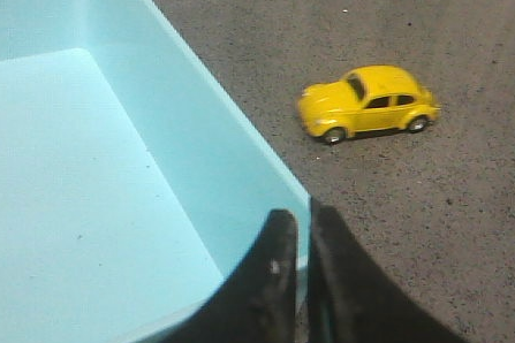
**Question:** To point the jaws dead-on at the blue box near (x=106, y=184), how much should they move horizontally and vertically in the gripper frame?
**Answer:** 111 mm to the left / 83 mm down

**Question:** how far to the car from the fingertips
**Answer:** 287 mm

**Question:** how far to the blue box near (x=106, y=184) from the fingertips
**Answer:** 245 mm

